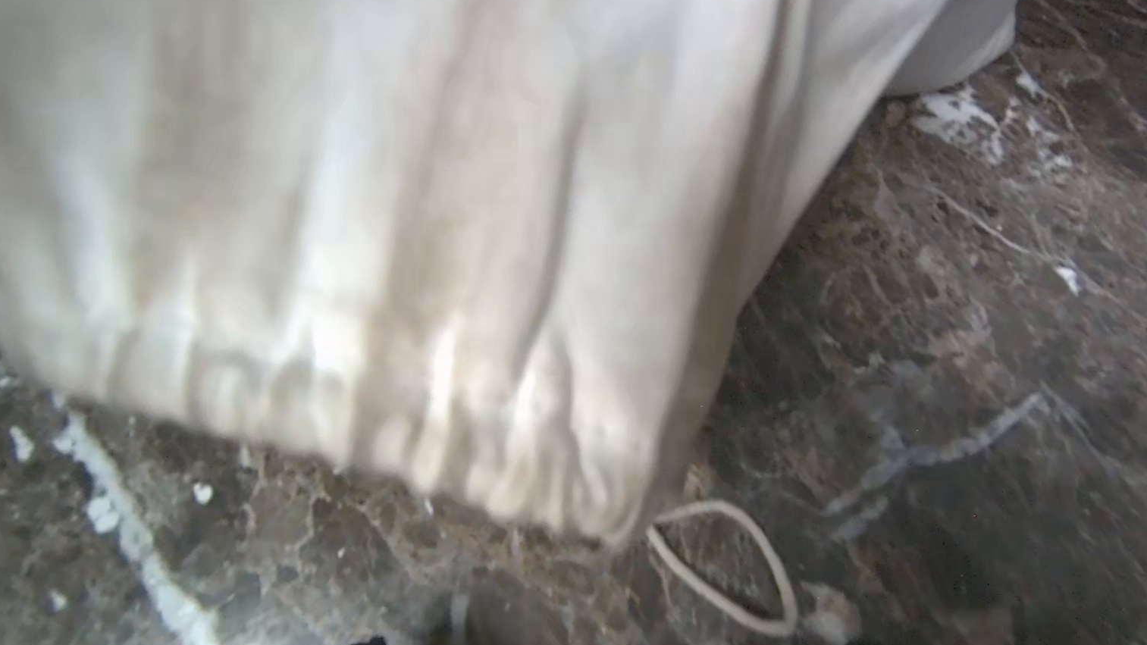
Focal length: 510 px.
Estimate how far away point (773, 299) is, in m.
0.145
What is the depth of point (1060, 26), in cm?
19.3
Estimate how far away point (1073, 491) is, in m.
0.130
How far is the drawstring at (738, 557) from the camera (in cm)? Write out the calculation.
Actual span ≈ 2.0 cm
Edges: (706, 599), (761, 529)
Apparent span = √((761 - 706)² + (599 - 529)²) = 89 px
Distance from the camera = focal length × actual span / apparent span = 510 × 2.0 / 89 = 11.5 cm
